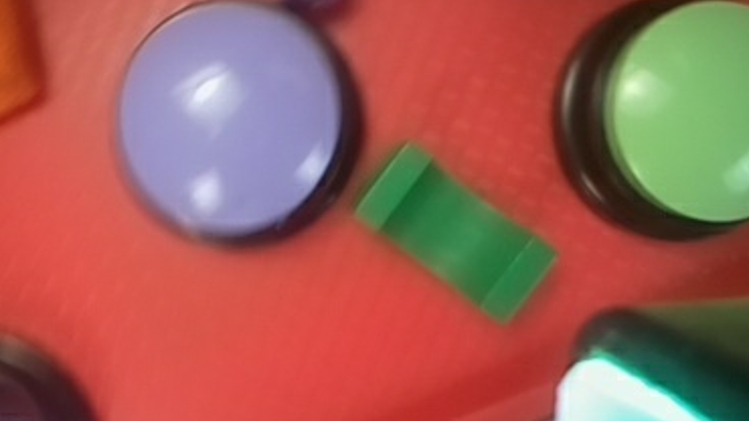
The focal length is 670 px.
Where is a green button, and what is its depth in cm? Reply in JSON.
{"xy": [713, 118], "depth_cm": 20.3}
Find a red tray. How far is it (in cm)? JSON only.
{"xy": [268, 381], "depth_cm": 24.2}
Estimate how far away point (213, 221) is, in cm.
21.4
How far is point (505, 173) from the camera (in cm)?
24.0
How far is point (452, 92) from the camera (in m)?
0.241
